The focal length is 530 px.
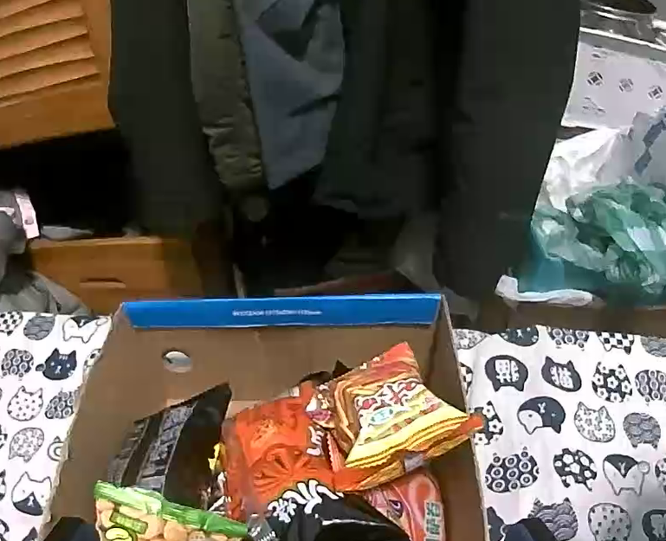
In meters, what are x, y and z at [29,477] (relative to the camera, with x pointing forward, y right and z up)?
(0.367, -0.256, -0.164)

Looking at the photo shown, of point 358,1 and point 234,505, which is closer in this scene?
point 234,505

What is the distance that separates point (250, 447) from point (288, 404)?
0.135 ft

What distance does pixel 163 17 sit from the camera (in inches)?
20.63

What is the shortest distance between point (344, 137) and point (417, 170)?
106 mm

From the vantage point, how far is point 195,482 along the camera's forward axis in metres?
0.273

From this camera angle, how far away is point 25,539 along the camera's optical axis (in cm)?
32.9

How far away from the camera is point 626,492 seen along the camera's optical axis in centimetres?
33.6

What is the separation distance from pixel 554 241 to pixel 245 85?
0.373 m

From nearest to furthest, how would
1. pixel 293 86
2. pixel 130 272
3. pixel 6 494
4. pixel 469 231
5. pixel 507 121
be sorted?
pixel 6 494, pixel 507 121, pixel 469 231, pixel 293 86, pixel 130 272

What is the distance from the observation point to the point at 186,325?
363 millimetres

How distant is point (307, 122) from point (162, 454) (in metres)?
0.448

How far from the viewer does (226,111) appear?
582 millimetres

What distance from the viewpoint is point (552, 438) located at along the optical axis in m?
0.361

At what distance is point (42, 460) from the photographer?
376 millimetres

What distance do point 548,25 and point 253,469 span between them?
0.467m

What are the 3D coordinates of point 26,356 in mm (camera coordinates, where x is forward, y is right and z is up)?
(458, -302, -74)

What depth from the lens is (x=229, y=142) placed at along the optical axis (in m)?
0.607

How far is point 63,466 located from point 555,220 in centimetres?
55.1

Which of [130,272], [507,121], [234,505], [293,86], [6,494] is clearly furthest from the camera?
[130,272]

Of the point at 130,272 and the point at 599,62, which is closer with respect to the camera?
the point at 599,62

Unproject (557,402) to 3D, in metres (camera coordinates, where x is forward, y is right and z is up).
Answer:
(0.388, 0.180, -0.098)

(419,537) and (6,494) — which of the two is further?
(6,494)
